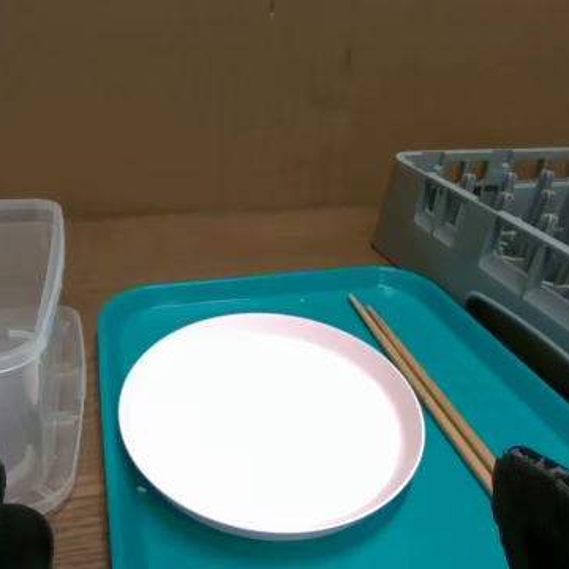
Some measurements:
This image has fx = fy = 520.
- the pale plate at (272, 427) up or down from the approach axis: down
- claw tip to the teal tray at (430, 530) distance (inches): 8.8
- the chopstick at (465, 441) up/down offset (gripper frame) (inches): down by 6.2
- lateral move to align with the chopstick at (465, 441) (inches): right by 5.3
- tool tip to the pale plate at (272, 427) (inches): 9.3
